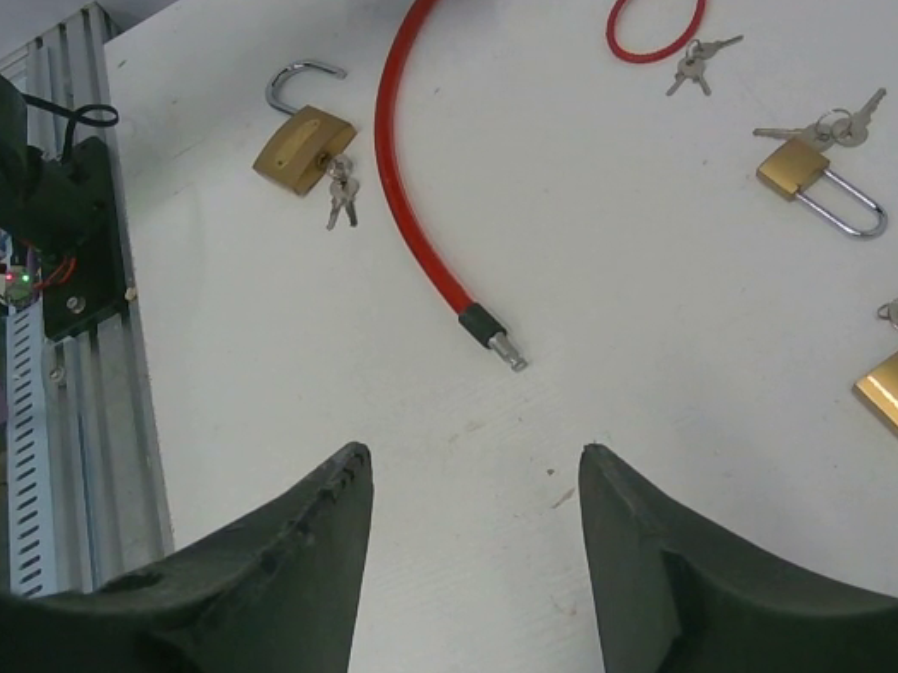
gripper to the brass padlock at (315, 136): go left or go right? Return JSON.
Answer:
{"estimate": "left"}
After a 7 inches push forward along its pointing axis, is the end effector still shy of the brass padlock at (315, 136)? Return JSON.
Answer:
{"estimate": true}
